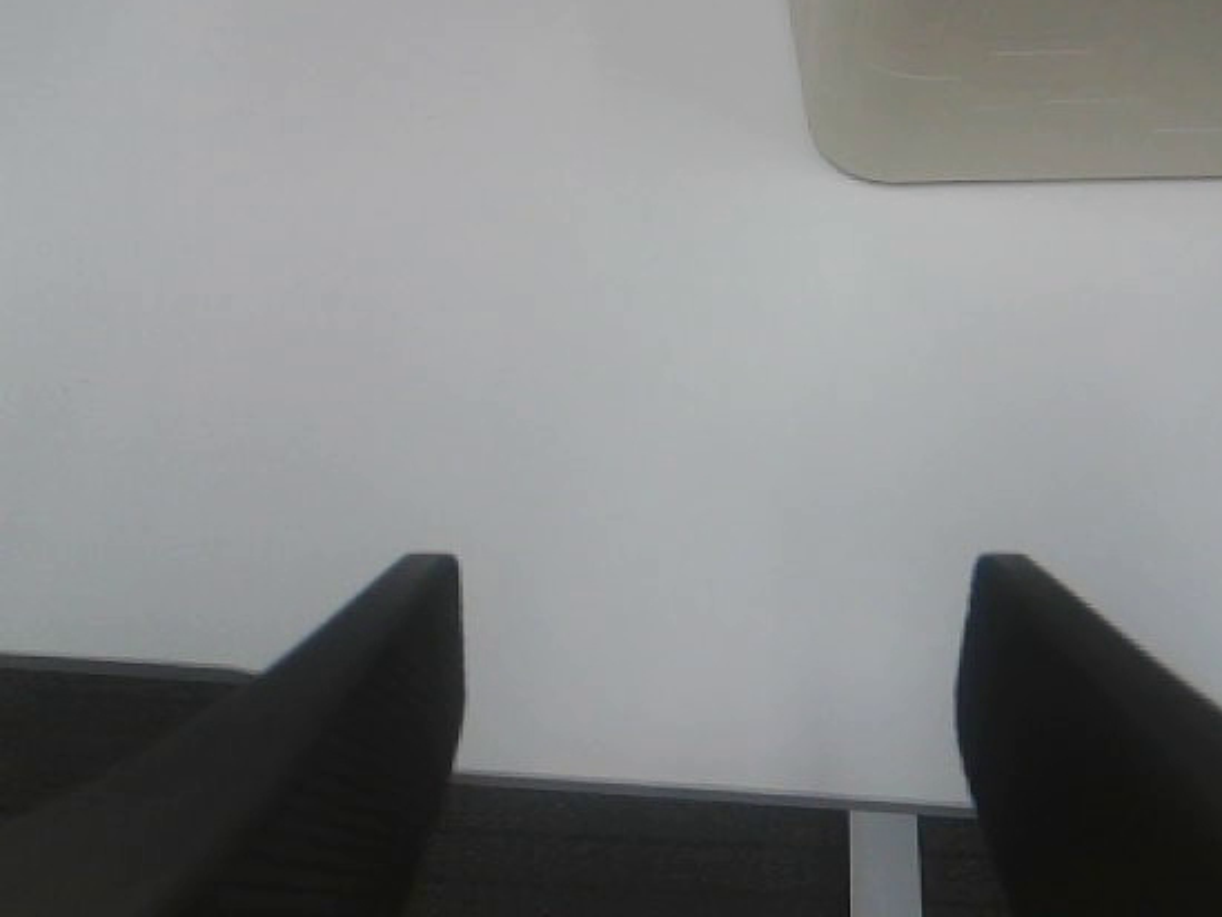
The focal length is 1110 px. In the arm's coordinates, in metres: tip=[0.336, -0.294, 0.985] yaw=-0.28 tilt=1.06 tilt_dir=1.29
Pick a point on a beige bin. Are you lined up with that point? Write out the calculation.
Beige bin: pixel (1016, 14)
Where the gripper would land if lowered vertically: below the image
Gap right in the image ≈ 0.107 m
Gap up in the image ≈ 0.269 m
Image right, in the arm's axes = (cos(yaw), sin(yaw)) = (cos(-0.28), sin(-0.28)) = (0.961, -0.276)
Image up, in the arm's axes = (-sin(yaw), cos(yaw)) = (0.276, 0.961)
Move = gap right * image right + gap up * image up = 0.107 * (0.961, -0.276) + 0.269 * (0.276, 0.961) = (0.177, 0.229) m
Target = tip + move = (0.336, -0.294) + (0.177, 0.229) = (0.513, -0.065) m
Length of the move = sqrt(0.177^2 + 0.229^2) = 0.289 m
Lined up (within 0.02 m)? 0.289 >= 0.02, so no
